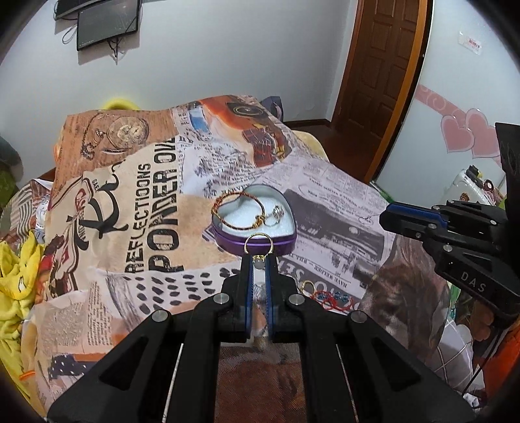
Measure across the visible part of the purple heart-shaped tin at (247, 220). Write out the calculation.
Actual size ≈ 9.7 cm
Endpoints: (211, 221), (295, 219)
Apparent size = √((295 − 211)² + (221 − 219)²) = 84 px
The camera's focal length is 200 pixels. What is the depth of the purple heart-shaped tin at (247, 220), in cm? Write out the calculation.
Distance = focal length × actual size ÷ apparent size = 200 × 9.7 ÷ 84 = 23.1 cm
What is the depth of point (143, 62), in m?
0.822
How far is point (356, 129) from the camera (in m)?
1.778
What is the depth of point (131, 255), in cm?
19.3
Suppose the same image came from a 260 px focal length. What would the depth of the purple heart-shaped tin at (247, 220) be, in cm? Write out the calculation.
Distance = focal length × actual size ÷ apparent size = 260 × 9.7 ÷ 84 = 30.0 cm
